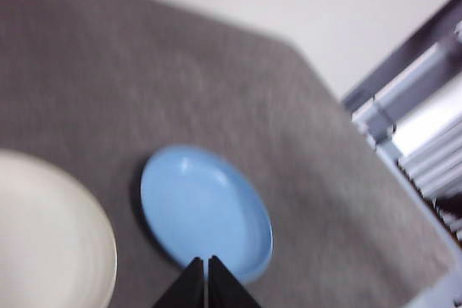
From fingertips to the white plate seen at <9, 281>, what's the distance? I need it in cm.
27.3
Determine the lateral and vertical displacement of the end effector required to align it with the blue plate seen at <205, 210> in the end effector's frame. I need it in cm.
left by 0.2, then down by 14.7
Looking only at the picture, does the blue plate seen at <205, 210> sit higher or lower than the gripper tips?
higher
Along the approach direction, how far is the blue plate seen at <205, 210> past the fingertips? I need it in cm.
35.1
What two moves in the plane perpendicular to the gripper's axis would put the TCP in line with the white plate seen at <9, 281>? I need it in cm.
left by 16.9, then down by 12.9
